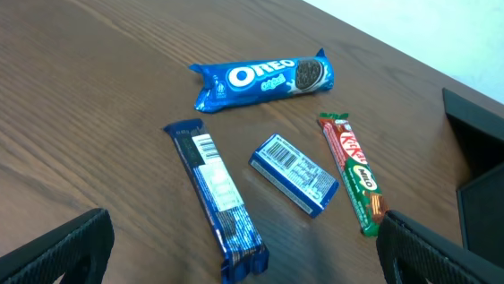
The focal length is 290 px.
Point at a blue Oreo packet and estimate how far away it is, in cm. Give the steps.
Position in the image: (255, 81)
Opposite edges: (260, 60), (265, 100)
Size in pixels = sqrt((265 - 260)^2 + (100 - 60)^2) = 40 px
Actual size: about 4.3 cm
Distance = focal length * actual size / size in pixels = 290 * 4.3 / 40 = 31.2 cm
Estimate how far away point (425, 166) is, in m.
0.351
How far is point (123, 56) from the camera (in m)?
0.321
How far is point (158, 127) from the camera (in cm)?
27.3
